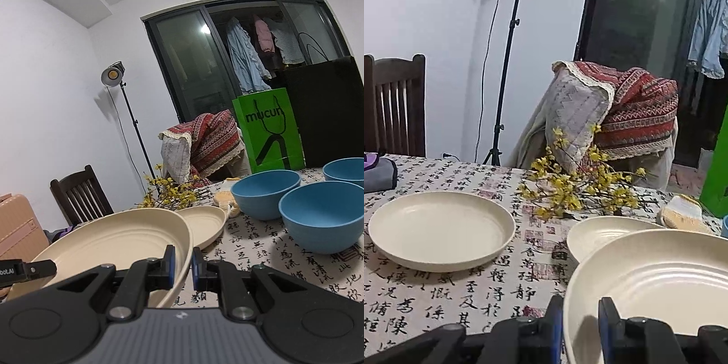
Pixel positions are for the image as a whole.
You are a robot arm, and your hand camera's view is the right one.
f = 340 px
Out of the spot at pixel x=476, y=237 and the spot at pixel x=516, y=116, which one is the farther away? Tell me briefly. I'd go with the spot at pixel x=516, y=116.
What depth would a depth sensor at the camera report for the spot at pixel x=462, y=30? Tell me briefly. Close to 163 cm.
From the camera's point of view, which is nearer: the spot at pixel x=543, y=58 or the spot at pixel x=717, y=195? Tell me briefly. I'd say the spot at pixel x=717, y=195.
